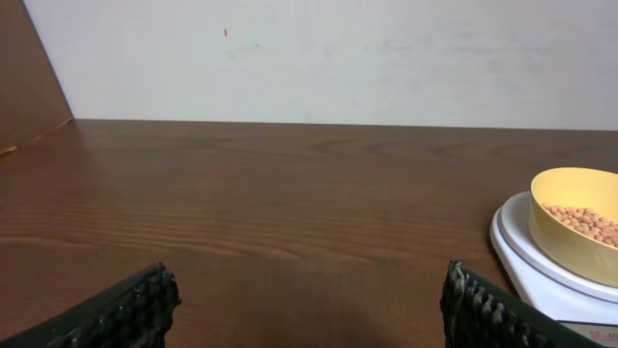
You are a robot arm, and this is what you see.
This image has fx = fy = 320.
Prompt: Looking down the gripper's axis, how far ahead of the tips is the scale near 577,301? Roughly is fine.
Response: 11 centimetres

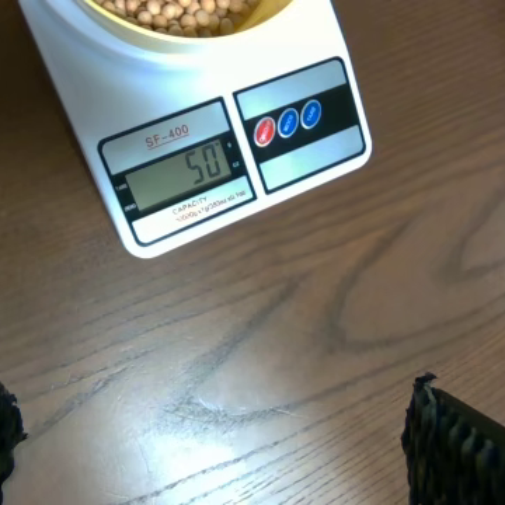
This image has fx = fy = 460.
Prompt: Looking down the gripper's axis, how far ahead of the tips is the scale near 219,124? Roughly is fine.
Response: 16 centimetres

